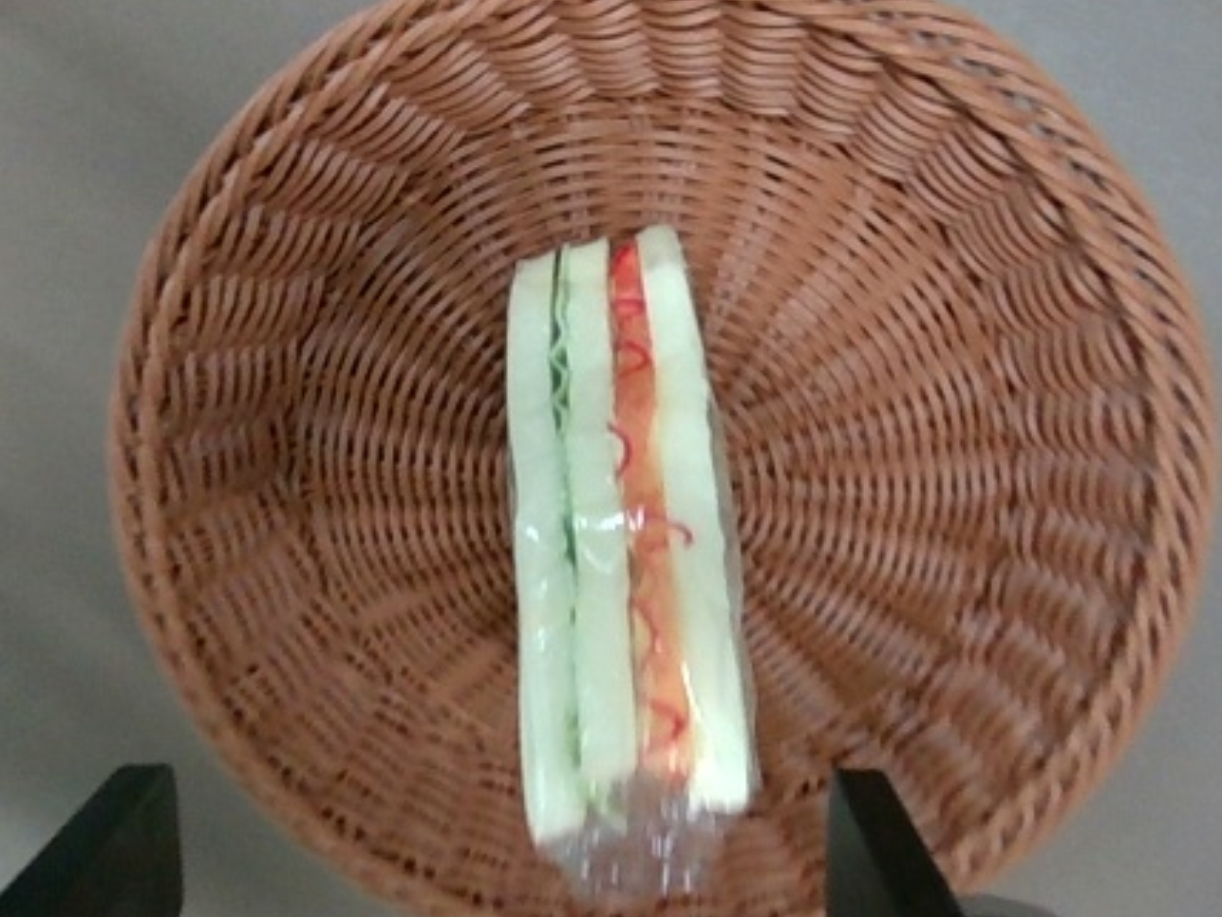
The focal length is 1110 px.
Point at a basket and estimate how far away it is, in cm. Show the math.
Position in the image: (958, 391)
Endpoints: (159, 654), (1163, 242)
Span in the image = sqrt((1163 - 159)^2 + (654 - 242)^2) = 1085 px
Physical span ≈ 29.0 cm
Distance from the camera = focal length * physical span / span in the image = 1110 * 29.0 / 1085 = 29.7 cm
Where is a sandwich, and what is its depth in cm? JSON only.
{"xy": [633, 542], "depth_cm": 25.7}
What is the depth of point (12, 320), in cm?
34.9
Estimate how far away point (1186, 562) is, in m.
0.28
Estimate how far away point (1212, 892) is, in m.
0.38
